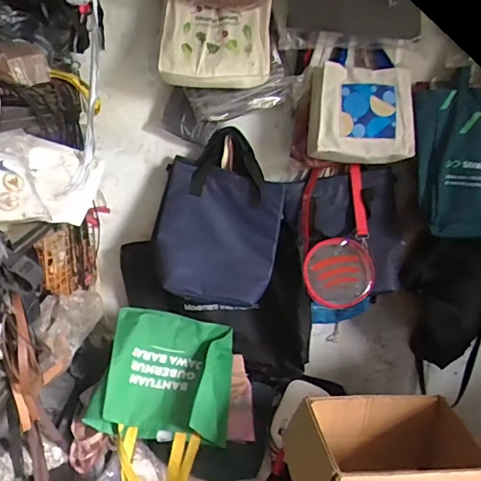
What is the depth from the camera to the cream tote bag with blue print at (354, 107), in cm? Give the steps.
Opposite edges: (309, 113), (413, 113)
True size across the view ≈ 27.8 cm
Size in pixels = 413 − 309 = 104 px
Focal length ≈ 480 px
Depth = focal length × true size / size in pixels = 480 × 27.8 / 104 = 128.3 cm
